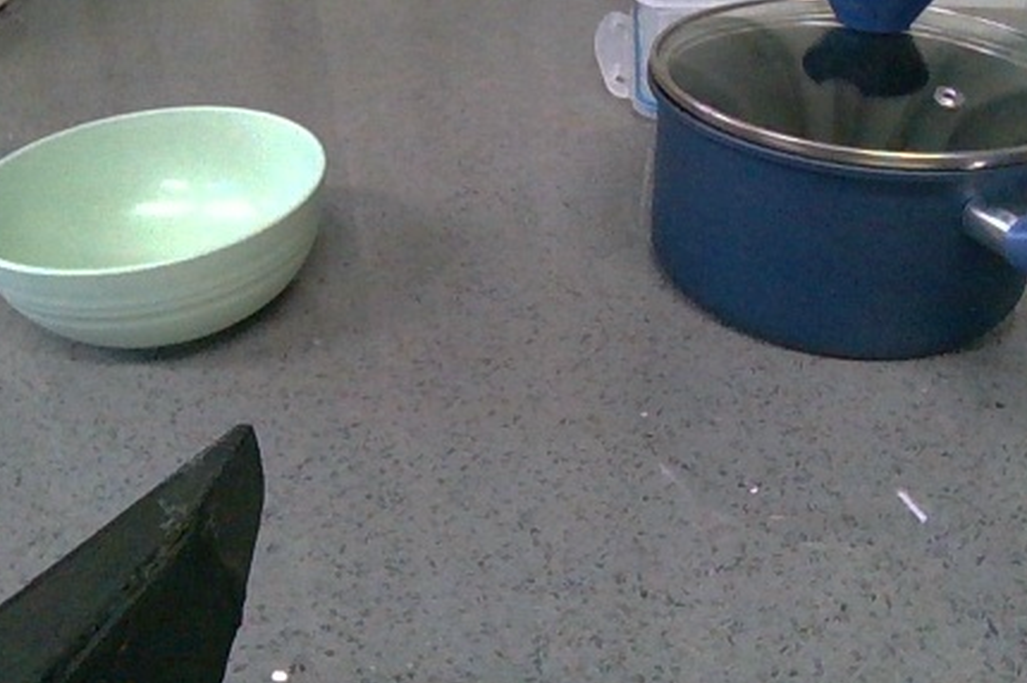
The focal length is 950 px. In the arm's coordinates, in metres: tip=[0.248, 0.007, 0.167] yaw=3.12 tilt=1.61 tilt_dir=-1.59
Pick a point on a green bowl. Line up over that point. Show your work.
Green bowl: pixel (144, 228)
Going straight down, the gripper lands: below the picture
Error right in the picture ≈ -0.196 m
Error up in the picture ≈ 0.298 m
Picture right, in the arm's axes = (cos(yaw), sin(yaw)) = (cos(3.12), sin(3.12)) = (-1.000, 0.022)
Picture up, in the arm's axes = (-sin(yaw), cos(yaw)) = (-0.022, -1.000)
Move = error right · picture right + error up · picture up = -0.196 · (-1.000, 0.022) + 0.298 · (-0.022, -1.000) = (0.189, -0.302) m
New position = tip + move = (0.248, 0.007) + (0.189, -0.302) = (0.437, -0.295) m
Distance to move = √(0.189² + (-0.302)²) = 0.356 m
Lined up before the move (within 0.02 m)? 0.356 ≥ 0.02, so no
